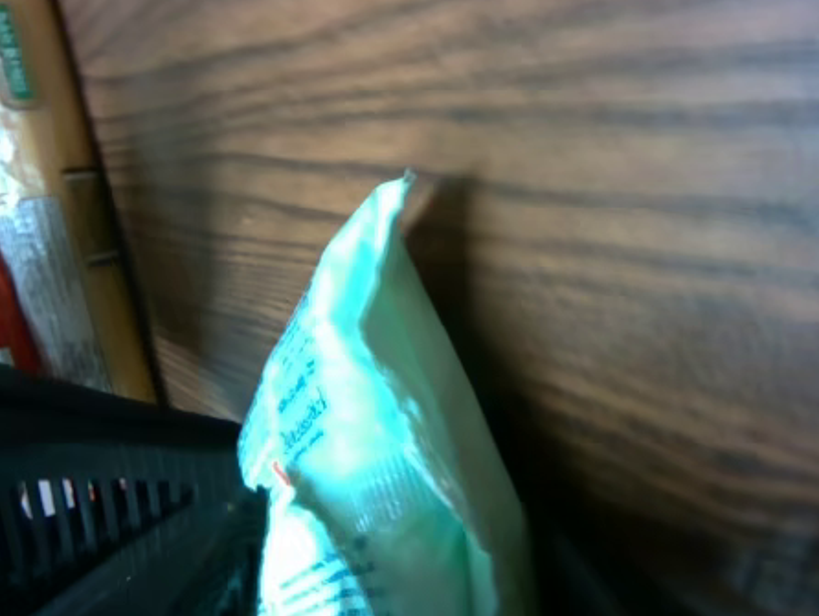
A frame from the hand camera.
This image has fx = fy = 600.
Please report the distance between the fingertips and the packet @ (397, 552). [millimeters] Return JSON.
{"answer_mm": 17}
